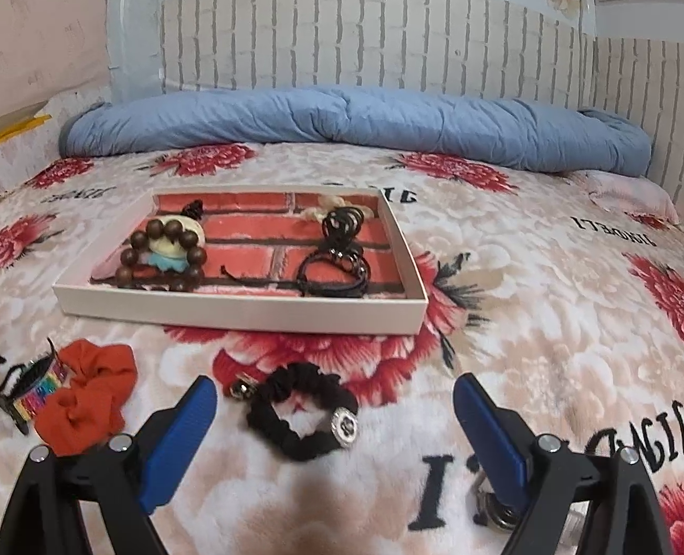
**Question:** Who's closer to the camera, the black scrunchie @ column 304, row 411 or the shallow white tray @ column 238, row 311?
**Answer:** black scrunchie

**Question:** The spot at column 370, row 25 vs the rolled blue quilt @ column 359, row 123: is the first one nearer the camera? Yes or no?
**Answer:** No

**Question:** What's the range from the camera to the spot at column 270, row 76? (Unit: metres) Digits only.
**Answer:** 1.050

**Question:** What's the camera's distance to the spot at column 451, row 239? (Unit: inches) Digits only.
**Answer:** 15.4

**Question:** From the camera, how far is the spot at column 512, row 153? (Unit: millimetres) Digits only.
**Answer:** 731

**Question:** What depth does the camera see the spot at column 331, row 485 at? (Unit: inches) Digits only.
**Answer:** 5.8

